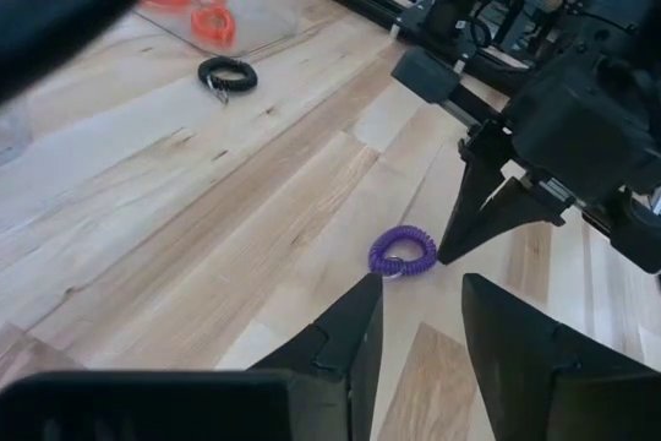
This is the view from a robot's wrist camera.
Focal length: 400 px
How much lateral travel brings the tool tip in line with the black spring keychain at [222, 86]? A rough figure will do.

left: 16 centimeters

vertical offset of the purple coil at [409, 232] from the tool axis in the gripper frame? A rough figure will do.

down: 6 centimeters

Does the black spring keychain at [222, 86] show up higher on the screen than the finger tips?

yes

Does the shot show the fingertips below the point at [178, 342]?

no

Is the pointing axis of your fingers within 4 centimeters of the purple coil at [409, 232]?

no

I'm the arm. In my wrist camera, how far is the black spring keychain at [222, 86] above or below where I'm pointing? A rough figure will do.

up: 5 centimeters

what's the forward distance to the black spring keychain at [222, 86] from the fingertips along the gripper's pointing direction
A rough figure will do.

about 27 centimeters

